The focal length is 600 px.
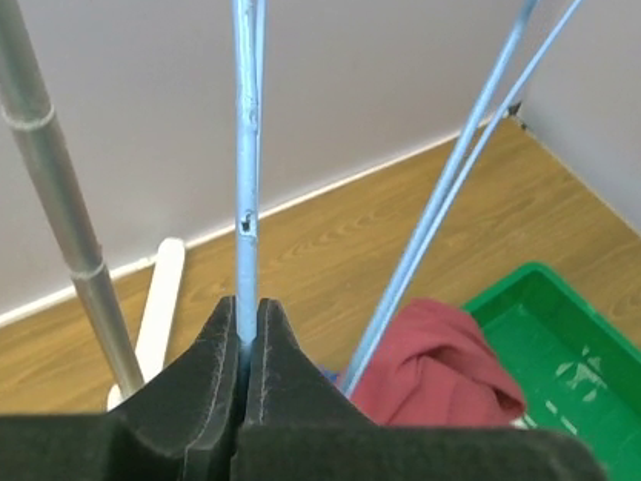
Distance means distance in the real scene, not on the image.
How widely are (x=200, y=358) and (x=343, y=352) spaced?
20.73 inches

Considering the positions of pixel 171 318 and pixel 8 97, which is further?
pixel 171 318

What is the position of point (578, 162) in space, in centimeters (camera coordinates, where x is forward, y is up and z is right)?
(80.8, 10.3, 33.7)

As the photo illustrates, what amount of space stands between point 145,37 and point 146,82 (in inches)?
1.67

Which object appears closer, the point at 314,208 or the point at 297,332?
the point at 297,332

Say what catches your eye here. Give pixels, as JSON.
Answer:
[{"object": "hanger", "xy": [246, 91]}]

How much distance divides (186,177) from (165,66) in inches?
5.42

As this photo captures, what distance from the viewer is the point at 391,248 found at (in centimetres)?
69.6

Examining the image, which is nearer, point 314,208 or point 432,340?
point 432,340

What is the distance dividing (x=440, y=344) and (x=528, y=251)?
0.256m

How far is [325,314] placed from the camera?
642 mm

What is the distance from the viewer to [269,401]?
0.083 meters

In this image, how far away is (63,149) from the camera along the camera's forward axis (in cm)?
28.5

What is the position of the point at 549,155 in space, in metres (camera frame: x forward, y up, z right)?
(0.794, 0.109, 0.294)

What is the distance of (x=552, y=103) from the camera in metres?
0.820

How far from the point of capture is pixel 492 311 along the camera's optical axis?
0.621 meters

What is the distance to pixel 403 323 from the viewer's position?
53.3cm

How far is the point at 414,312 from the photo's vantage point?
0.550 m
